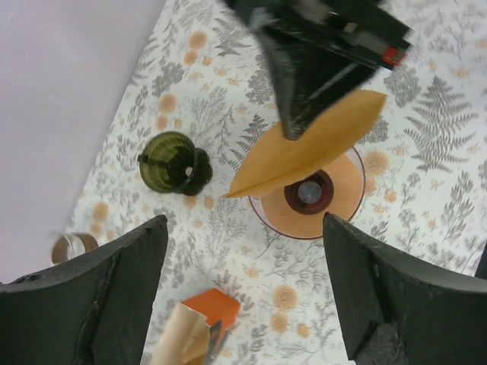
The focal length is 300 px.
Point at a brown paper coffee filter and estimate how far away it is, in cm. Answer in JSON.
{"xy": [304, 148], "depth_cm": 22.4}
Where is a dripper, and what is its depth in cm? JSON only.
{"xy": [335, 191], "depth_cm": 35.1}
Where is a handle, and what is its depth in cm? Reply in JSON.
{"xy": [143, 158], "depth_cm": 50.9}
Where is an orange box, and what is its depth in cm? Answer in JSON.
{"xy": [207, 315], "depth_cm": 39.9}
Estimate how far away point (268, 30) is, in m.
0.131
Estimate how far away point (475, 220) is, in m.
0.429
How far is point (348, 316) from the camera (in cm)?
11.2
